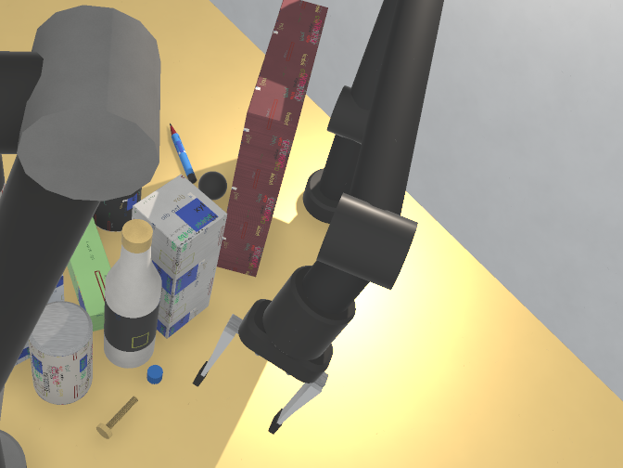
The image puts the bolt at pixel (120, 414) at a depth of 95 cm.
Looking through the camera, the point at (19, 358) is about 97 cm away.
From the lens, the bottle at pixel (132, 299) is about 89 cm away.
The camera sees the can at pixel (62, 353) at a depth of 87 cm.
